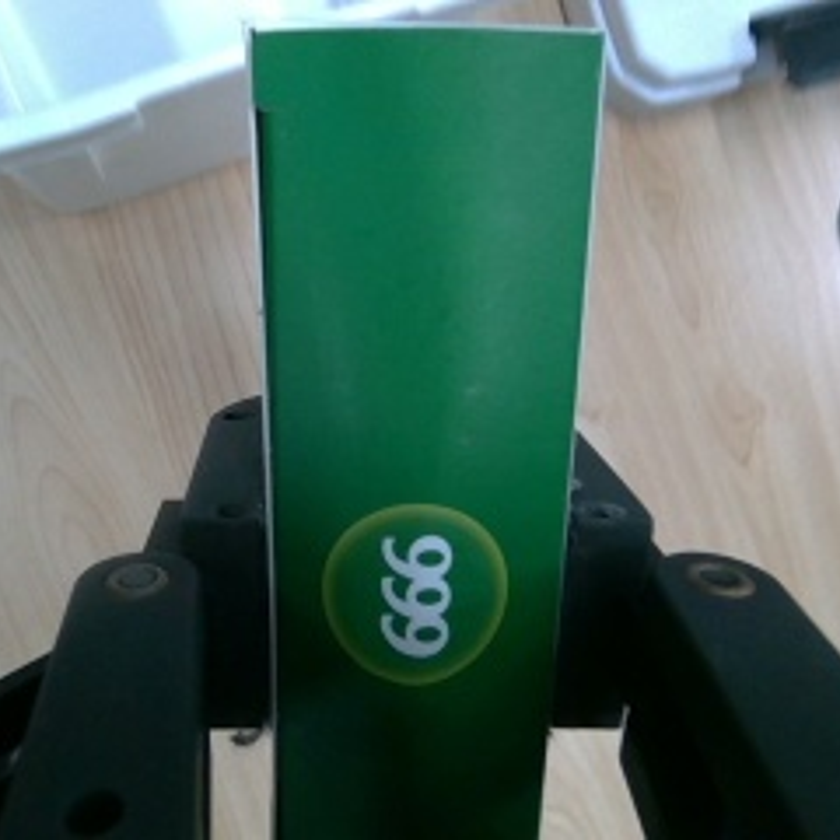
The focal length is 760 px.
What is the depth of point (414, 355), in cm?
6.9
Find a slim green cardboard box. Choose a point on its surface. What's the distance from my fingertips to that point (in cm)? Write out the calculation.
Where the fingertips would meet: at (380, 477), depth ~ 11.2 cm
Slim green cardboard box: at (428, 127), depth ~ 6.4 cm
Forward = object depth - fingertip depth = 6.4 - 11.2 = -4.8 cm
Right of the fingertips ~ 0.0 cm
Down from the fingertips ~ -3.3 cm
Total distance = sqrt(forward**2 + right**2 + down**2) = sqrt((-4.8)**2 + 0.0**2 + (-3.3)**2) = 5.8 cm
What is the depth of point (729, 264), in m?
0.34
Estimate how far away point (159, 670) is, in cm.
6.2
